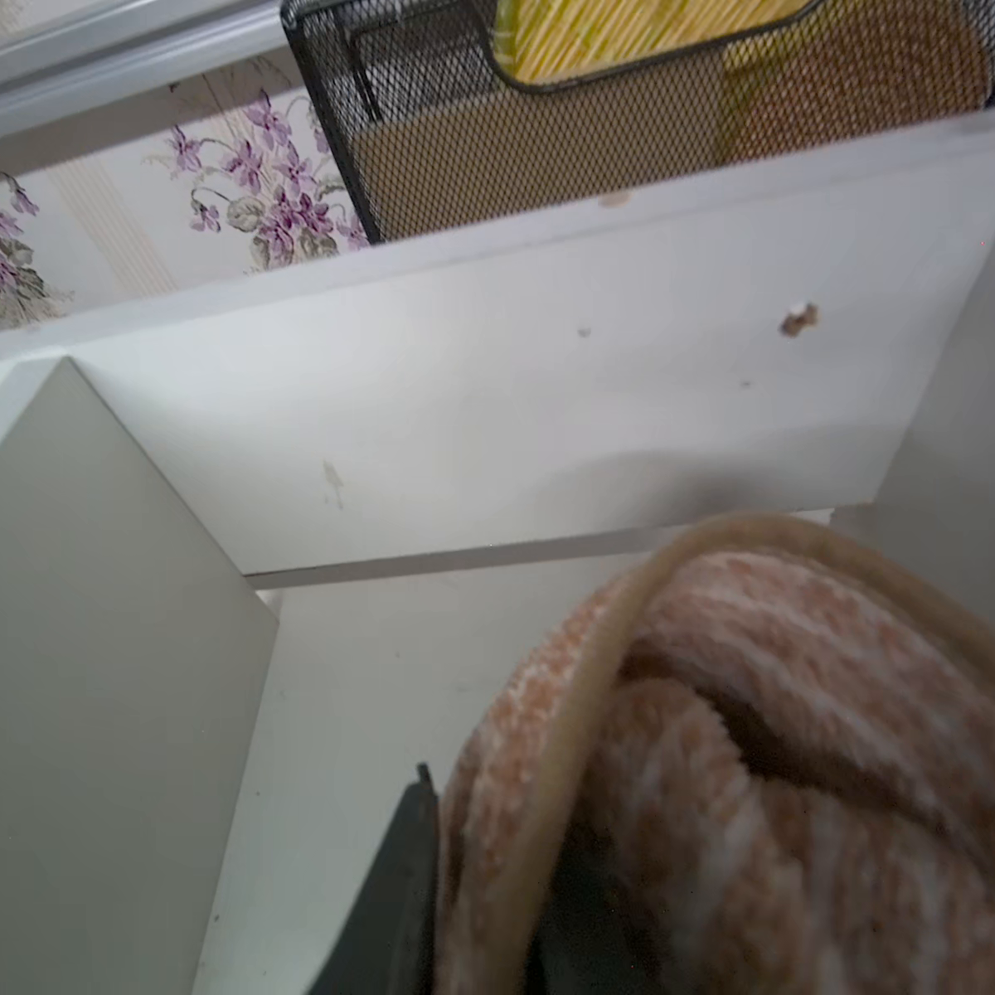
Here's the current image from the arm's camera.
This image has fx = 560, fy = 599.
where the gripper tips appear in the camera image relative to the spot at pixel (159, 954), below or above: Above.
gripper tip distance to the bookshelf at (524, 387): 80 mm.
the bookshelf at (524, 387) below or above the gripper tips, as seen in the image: Above.
